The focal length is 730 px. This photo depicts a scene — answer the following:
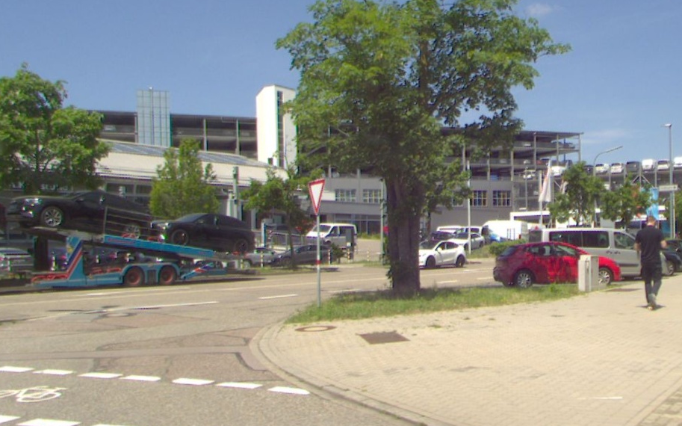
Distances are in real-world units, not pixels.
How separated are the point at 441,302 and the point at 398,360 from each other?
6.53m

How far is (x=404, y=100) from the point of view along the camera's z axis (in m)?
16.0

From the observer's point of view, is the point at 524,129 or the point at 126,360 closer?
the point at 126,360

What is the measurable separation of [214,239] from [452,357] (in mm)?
22408

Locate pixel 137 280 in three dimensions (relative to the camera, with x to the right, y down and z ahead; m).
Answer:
(-7.44, 2.47, 28.69)

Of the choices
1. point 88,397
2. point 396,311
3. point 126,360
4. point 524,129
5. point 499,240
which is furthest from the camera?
point 499,240

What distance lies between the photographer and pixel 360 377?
9.06 m

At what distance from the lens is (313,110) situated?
1586 cm

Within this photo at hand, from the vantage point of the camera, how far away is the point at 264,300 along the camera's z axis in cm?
2147

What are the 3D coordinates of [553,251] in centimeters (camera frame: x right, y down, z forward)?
(662, 112, 2211)

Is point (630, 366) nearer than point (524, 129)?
Yes

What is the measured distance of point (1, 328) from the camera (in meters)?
15.2

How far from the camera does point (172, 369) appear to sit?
10046mm

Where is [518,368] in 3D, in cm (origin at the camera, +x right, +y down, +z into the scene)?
(221, 186, 885)

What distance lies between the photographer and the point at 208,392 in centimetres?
841

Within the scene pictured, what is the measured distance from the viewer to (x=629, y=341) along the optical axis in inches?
404

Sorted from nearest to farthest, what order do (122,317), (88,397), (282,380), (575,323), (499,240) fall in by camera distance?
(88,397), (282,380), (575,323), (122,317), (499,240)

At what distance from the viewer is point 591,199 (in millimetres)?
62409

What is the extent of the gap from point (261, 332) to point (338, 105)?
5.99 metres

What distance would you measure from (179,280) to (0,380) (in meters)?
20.3

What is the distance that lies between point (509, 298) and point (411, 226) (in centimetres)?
320

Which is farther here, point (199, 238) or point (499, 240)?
point (499, 240)

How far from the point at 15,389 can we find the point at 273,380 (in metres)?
2.83
